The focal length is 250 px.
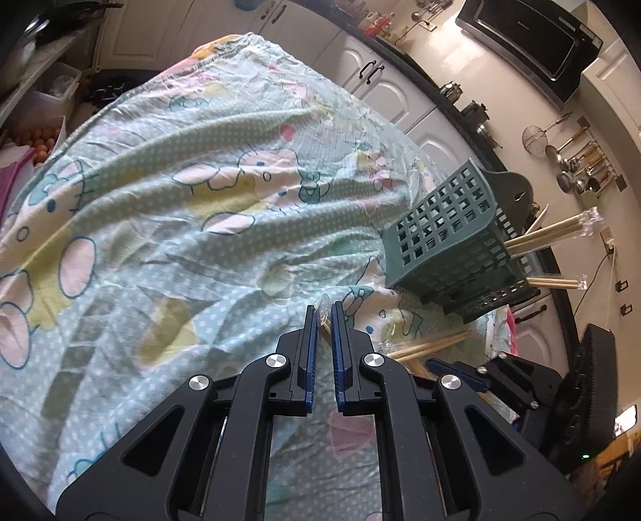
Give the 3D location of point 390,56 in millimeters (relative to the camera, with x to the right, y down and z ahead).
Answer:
(316, -890, 808)

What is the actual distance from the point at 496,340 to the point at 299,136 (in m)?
0.455

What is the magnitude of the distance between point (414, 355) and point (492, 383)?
0.075 meters

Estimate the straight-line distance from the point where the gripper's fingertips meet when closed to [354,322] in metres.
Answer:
0.048

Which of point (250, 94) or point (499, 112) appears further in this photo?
point (499, 112)

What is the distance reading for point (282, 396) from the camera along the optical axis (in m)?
0.067

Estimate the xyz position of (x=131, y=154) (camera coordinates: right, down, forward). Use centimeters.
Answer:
(-12.3, -6.6, 11.6)

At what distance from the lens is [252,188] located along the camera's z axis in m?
0.172

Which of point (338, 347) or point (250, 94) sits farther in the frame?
point (250, 94)

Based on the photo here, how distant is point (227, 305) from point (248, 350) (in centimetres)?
2.7

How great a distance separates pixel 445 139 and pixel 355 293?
844mm

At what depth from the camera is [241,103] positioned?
0.217 metres

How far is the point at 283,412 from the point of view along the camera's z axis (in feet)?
0.220

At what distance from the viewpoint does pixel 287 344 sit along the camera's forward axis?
0.095 meters

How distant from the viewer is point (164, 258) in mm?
114

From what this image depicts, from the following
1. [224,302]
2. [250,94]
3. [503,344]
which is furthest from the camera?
[503,344]

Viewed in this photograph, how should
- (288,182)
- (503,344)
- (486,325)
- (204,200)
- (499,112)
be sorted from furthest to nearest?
1. (499,112)
2. (503,344)
3. (486,325)
4. (288,182)
5. (204,200)

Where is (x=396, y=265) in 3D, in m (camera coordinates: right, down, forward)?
(0.070, 0.010, 0.219)

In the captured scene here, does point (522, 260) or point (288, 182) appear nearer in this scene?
point (288, 182)

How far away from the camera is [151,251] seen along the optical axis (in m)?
0.111

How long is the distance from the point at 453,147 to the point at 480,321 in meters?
0.676

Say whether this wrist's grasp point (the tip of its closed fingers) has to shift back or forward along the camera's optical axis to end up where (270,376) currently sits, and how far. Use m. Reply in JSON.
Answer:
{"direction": "back", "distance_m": 0.058}

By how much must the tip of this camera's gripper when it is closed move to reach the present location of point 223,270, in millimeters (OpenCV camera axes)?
(-55, -26, 4)

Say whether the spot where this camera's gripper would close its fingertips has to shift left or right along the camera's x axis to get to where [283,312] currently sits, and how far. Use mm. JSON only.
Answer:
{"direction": "left", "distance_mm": 21}

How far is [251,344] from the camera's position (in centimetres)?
11.8

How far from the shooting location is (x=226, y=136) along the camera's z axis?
0.583ft

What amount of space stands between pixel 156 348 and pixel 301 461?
0.098 m
